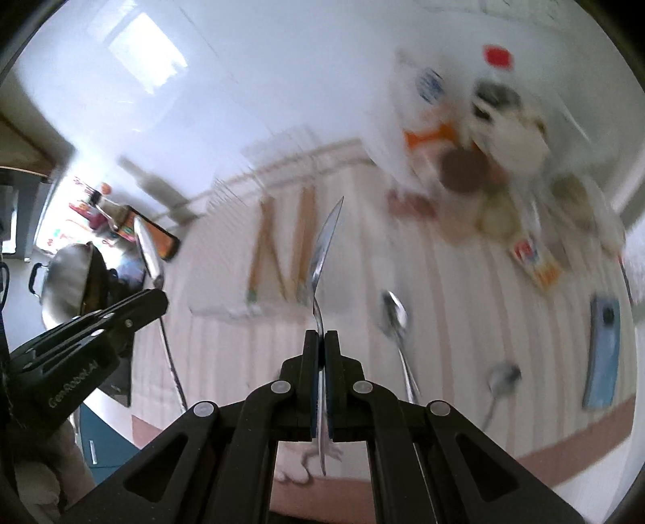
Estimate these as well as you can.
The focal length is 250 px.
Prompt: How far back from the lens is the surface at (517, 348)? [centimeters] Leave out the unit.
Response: 21.4

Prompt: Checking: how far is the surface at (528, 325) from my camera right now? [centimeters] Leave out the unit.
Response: 21.6

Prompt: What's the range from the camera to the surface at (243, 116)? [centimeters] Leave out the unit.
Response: 30.7

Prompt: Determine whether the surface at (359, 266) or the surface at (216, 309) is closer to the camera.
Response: surface at (359, 266)

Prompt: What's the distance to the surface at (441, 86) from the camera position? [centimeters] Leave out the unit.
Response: 20.6

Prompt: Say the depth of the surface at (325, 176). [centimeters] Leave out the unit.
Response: 40.8

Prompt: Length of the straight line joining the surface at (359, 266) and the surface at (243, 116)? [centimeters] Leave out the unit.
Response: 28.4

